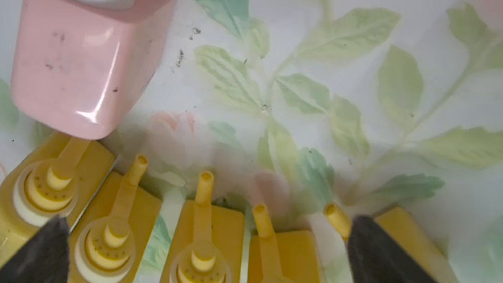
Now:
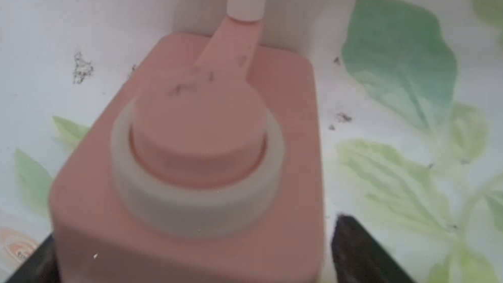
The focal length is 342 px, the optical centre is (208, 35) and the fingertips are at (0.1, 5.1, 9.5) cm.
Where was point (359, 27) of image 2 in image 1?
out of view
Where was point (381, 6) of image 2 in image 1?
out of view
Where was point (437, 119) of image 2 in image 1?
[244, 29]
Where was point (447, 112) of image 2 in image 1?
[248, 24]
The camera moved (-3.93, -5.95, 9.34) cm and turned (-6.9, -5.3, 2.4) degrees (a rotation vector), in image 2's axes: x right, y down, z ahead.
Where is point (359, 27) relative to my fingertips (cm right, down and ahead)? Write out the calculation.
Match in image 1: out of view, so can't triangulate
Depth by eye ≈ 11.4 cm
Right of the camera = (x - centre x) * depth / focal length = (359 - 208) * 11.4 / 342 = 5.0 cm
Down from the camera = (y - centre y) * depth / focal length = (27 - 35) * 11.4 / 342 = -0.3 cm
Offset = (right, down, depth) - fingertips = (5.0, -0.3, 11.4) - (0.1, 5.1, 9.5) = (4.9, -5.4, 1.9) cm
Between the fingers? no
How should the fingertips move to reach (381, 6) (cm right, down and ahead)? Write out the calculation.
Match in image 1: out of view, so can't triangulate
Depth by eye ≈ 10.9 cm
Right of the camera = (x - centre x) * depth / focal length = (381 - 208) * 10.9 / 342 = 5.5 cm
Down from the camera = (y - centre y) * depth / focal length = (6 - 35) * 10.9 / 342 = -0.9 cm
Offset = (right, down, depth) - fingertips = (5.5, -0.9, 10.9) - (0.1, 5.1, 9.5) = (5.4, -6.0, 1.4) cm
Between the fingers? no
